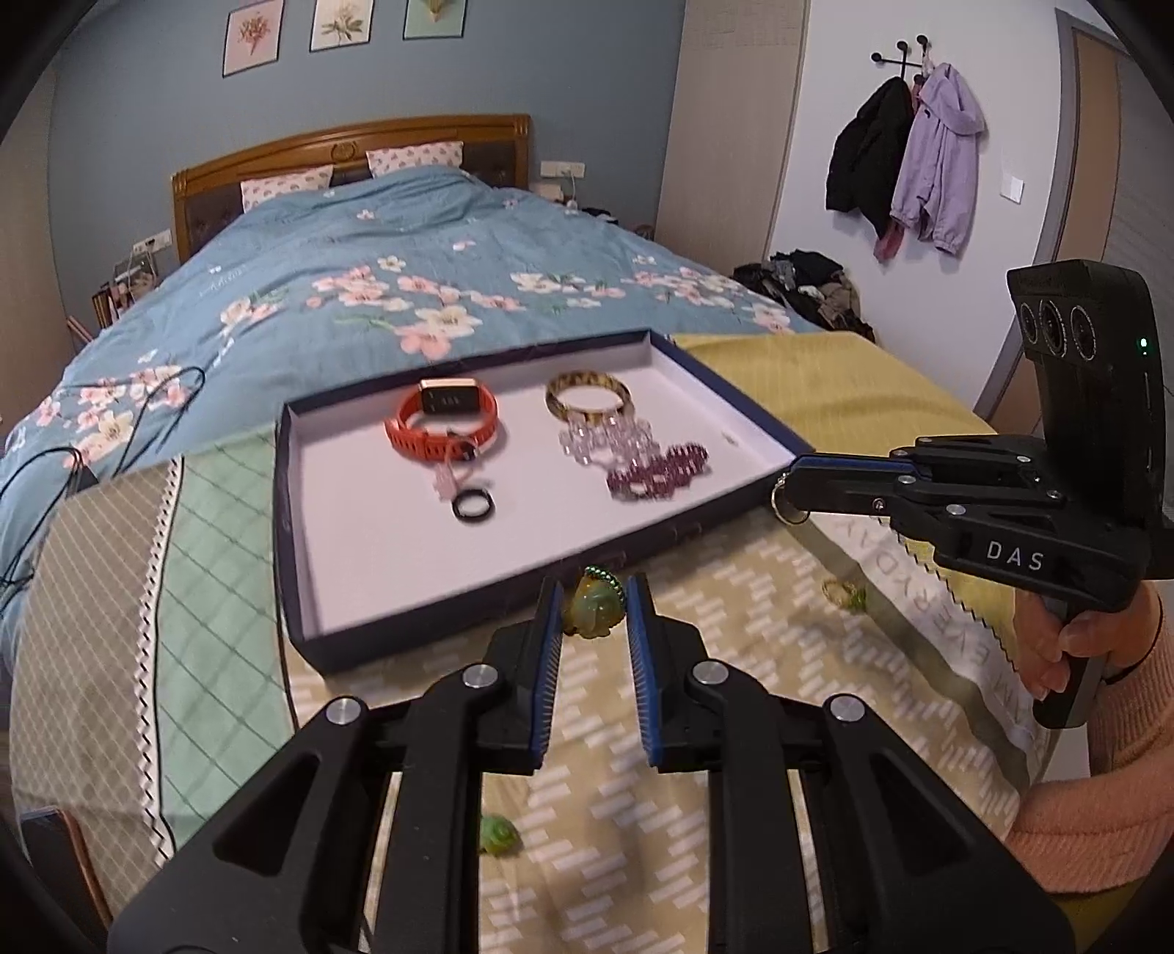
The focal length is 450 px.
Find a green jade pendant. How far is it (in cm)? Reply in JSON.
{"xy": [595, 606], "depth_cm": 11.9}
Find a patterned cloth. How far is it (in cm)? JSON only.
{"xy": [599, 759], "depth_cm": 14.7}
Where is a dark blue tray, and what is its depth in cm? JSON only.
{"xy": [294, 529], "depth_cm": 19.6}
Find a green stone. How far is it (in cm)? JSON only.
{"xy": [500, 837], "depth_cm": 11.2}
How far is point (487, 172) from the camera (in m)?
1.76
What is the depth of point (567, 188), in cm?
212.9
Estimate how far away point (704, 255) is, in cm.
219.6
